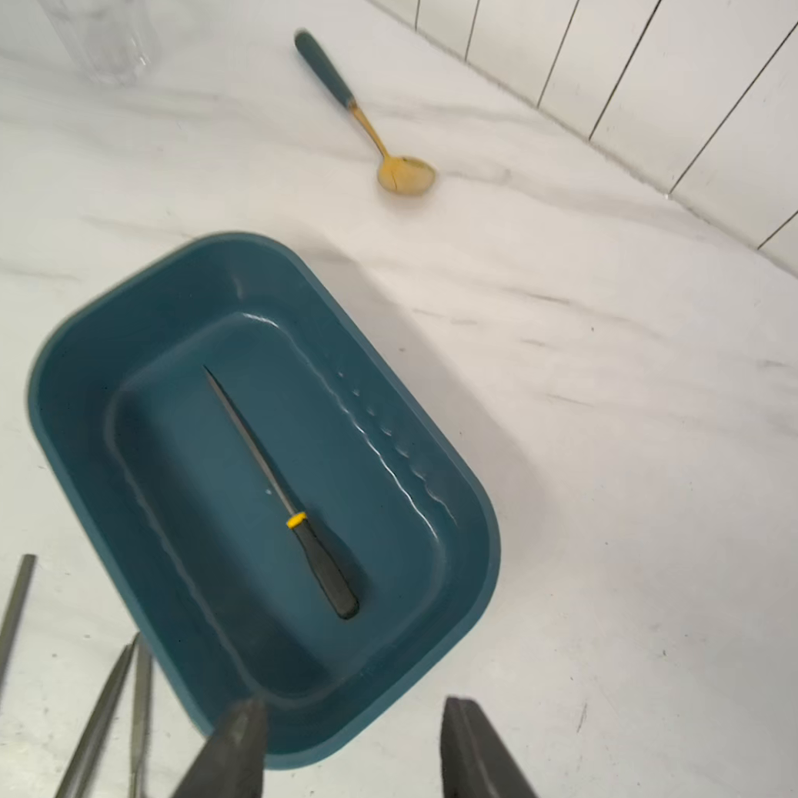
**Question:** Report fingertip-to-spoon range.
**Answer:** The spoon is 37.7 centimetres away.

